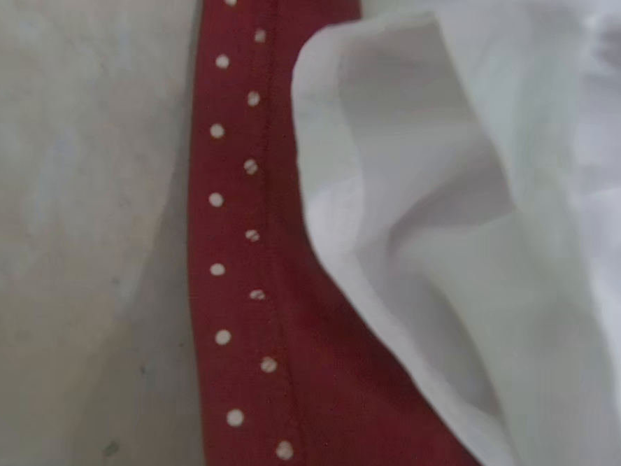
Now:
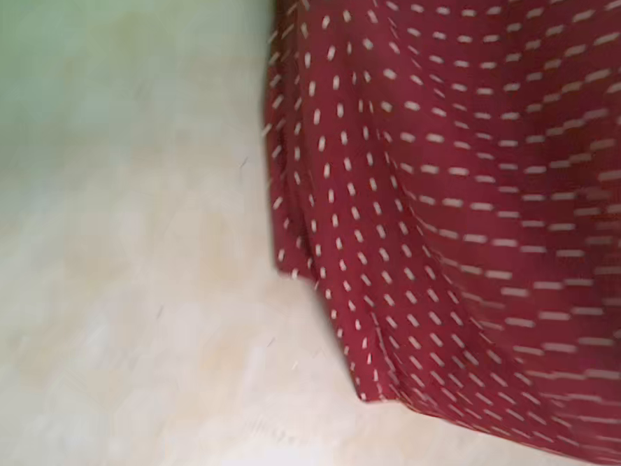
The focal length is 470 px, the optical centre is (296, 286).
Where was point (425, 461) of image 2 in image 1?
out of view
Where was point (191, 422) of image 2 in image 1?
out of view
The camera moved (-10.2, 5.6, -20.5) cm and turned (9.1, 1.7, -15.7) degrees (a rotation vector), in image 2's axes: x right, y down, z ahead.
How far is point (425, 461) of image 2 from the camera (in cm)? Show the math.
In image 1: out of view, so can't triangulate
Depth ≈ 33.8 cm
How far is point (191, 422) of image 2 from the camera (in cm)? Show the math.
In image 1: out of view, so can't triangulate
Depth ≈ 23.9 cm
